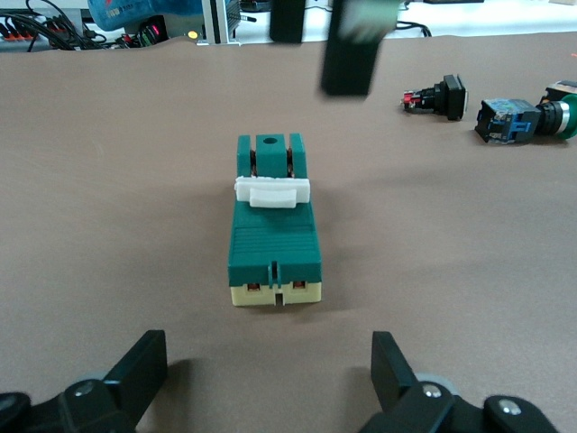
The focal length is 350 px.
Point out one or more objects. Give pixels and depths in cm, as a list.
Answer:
- switch (274, 240): 16.8 cm
- white lever (274, 190): 17.7 cm

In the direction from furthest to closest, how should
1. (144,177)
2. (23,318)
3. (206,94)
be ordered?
(206,94) > (144,177) > (23,318)

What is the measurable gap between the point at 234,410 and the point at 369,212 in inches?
5.84

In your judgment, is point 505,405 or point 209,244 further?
point 209,244

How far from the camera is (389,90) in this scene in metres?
0.442

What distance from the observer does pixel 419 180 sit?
0.267m

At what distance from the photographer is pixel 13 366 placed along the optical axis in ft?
0.491

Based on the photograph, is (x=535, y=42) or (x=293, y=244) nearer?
(x=293, y=244)

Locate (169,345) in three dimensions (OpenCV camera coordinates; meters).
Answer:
(-0.055, 0.056, 0.157)

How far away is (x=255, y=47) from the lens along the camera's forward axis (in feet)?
2.102

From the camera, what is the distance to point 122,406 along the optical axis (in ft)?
0.375

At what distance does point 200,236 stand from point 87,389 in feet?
0.393

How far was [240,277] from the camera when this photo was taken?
16.0 cm

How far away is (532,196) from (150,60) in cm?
58.2

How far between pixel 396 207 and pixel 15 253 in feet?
0.788

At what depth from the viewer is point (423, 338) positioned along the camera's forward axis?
0.158 m

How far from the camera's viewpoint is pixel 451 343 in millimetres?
156

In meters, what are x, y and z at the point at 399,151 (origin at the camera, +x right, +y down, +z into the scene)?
(0.096, -0.061, 0.308)
